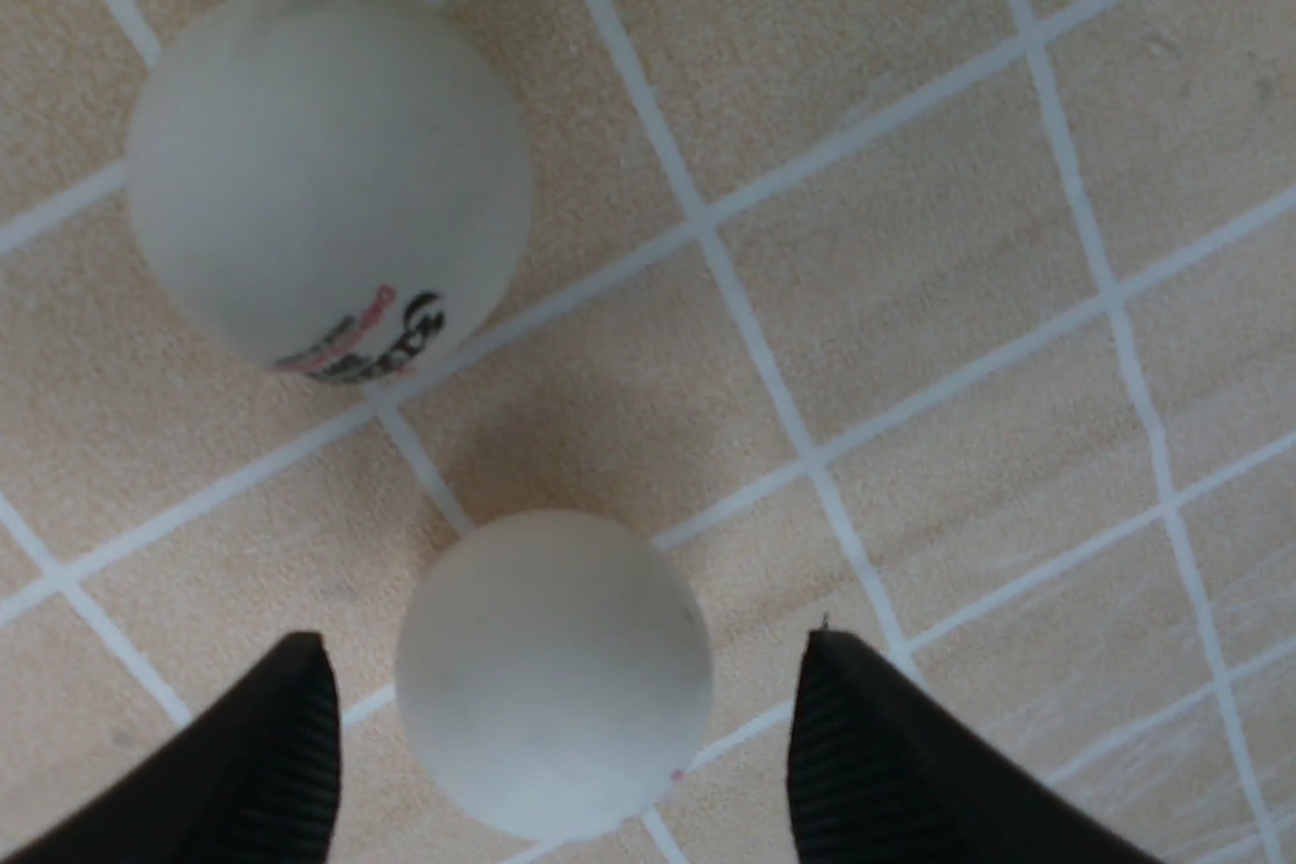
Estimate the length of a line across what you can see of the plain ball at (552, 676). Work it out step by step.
Physical span ≈ 3.8 cm
Opposite edges: (395, 676), (713, 676)
Span in the image = 713 - 395 = 318 px
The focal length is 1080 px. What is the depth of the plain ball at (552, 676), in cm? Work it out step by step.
Distance from the camera = focal length · physical span / span in the image = 1080 · 3.8 / 318 = 12.9 cm
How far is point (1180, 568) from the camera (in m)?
0.177
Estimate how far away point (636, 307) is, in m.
0.144
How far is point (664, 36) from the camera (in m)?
0.132
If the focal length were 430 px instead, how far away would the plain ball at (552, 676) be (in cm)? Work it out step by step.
Distance from the camera = focal length · physical span / span in the image = 430 · 3.8 / 318 = 5.1 cm
